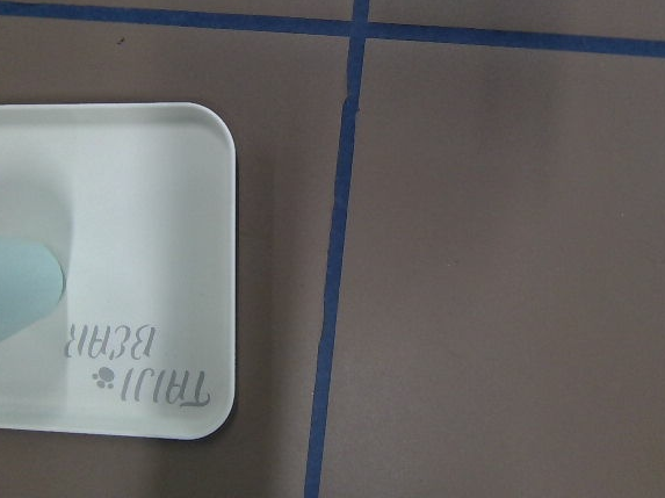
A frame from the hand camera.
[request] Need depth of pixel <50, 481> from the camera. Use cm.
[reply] 38.3 centimetres
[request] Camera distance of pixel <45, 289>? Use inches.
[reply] 13.8 inches
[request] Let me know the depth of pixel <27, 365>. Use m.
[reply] 0.376 metres
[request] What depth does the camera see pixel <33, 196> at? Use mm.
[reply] 367 millimetres
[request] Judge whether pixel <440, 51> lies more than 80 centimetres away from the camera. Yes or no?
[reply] No
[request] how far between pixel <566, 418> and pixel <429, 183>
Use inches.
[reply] 6.9 inches
